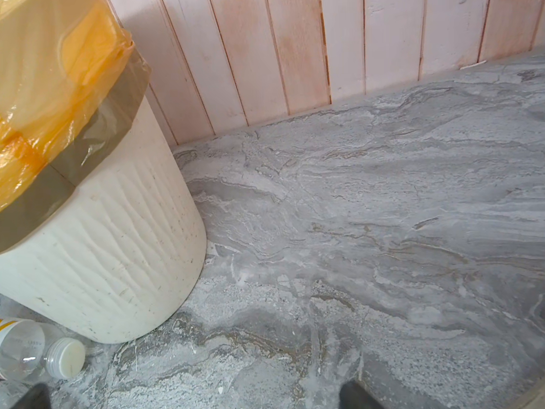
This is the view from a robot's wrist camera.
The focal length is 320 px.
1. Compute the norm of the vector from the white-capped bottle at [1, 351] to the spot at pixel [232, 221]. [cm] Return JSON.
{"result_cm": 30.9}
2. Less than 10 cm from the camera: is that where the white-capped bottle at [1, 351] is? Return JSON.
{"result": false}
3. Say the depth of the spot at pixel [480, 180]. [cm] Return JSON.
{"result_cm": 38.6}
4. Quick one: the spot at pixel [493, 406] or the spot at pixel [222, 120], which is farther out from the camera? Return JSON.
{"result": "spot at pixel [222, 120]"}
